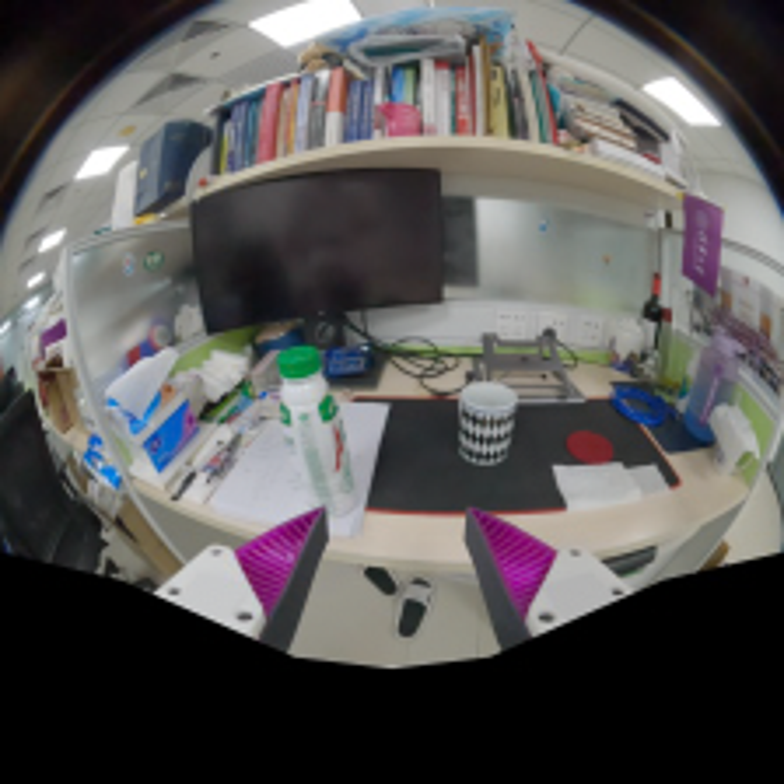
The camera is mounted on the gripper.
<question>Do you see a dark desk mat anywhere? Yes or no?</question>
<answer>yes</answer>
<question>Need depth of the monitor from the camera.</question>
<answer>0.583 m</answer>
